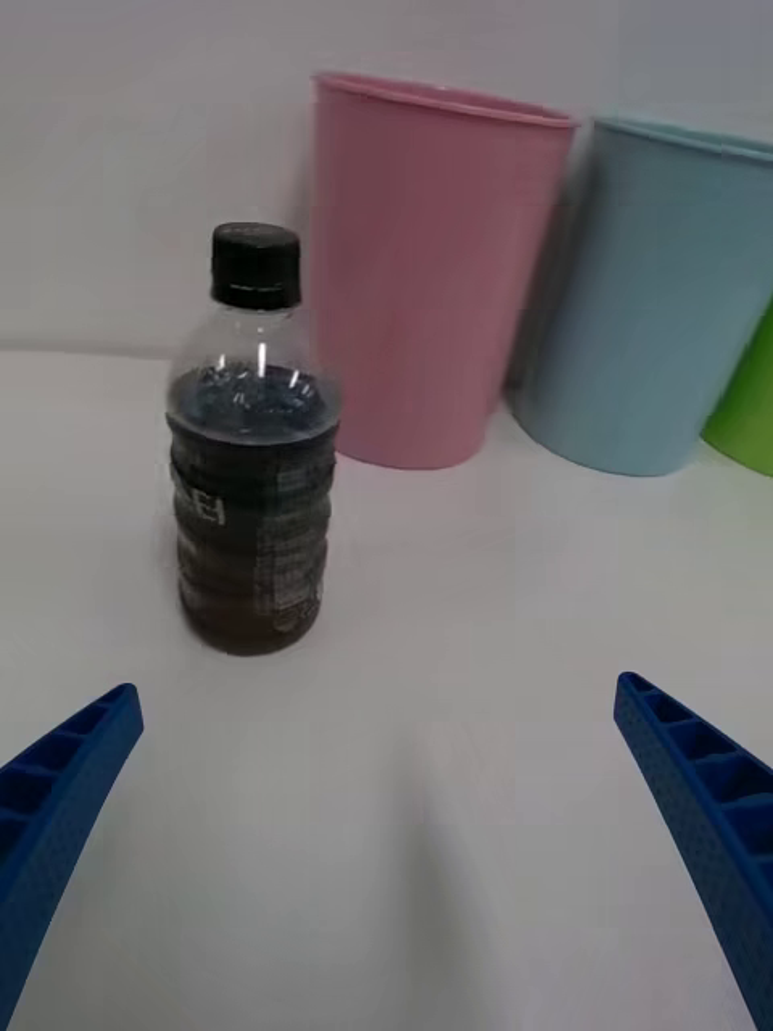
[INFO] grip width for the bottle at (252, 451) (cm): 6
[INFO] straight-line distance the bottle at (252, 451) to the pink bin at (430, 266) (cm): 20
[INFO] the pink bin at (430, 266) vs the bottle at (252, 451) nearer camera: bottle
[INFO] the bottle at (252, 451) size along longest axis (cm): 18
